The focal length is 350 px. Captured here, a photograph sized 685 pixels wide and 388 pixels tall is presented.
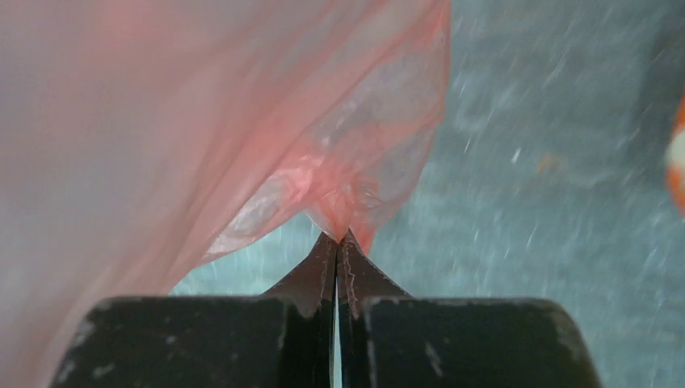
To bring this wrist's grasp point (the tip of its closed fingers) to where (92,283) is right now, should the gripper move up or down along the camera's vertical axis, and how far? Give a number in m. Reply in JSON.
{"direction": "down", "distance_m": 0.054}

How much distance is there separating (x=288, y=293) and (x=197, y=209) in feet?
0.685

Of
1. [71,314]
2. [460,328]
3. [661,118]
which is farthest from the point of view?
[71,314]

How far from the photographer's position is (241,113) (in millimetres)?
248

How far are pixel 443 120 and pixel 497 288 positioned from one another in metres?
0.128

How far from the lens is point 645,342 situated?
9.71 inches

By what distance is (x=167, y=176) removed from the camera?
264 mm

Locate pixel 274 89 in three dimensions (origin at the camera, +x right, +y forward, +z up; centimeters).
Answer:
(-4.6, 24.1, 7.3)

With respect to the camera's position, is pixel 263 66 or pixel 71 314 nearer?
pixel 263 66

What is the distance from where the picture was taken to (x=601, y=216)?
236mm

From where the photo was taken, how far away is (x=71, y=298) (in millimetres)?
278

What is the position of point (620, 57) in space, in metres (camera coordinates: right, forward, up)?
(0.176, 0.217, 0.086)

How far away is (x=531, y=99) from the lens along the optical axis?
0.228 meters

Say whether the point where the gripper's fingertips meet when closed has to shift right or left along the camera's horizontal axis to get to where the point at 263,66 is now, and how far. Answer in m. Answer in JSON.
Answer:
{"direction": "left", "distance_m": 0.052}

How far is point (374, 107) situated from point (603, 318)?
0.222 metres

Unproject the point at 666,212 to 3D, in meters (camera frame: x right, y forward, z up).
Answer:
(0.216, 0.230, -0.012)

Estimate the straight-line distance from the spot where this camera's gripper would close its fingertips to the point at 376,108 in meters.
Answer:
0.117

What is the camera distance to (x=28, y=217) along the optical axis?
268 millimetres

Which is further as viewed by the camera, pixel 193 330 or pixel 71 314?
pixel 71 314

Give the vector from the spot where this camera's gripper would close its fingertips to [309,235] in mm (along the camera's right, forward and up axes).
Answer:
(-22, 116, -14)

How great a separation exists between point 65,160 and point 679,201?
15.49 inches

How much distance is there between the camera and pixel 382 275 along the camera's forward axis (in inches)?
3.62

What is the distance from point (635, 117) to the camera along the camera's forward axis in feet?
0.729

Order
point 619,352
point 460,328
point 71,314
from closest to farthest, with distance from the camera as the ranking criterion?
point 460,328 < point 619,352 < point 71,314

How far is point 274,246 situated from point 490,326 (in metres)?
0.250

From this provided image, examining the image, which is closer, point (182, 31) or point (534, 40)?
point (534, 40)

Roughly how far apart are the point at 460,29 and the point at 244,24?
0.145 metres
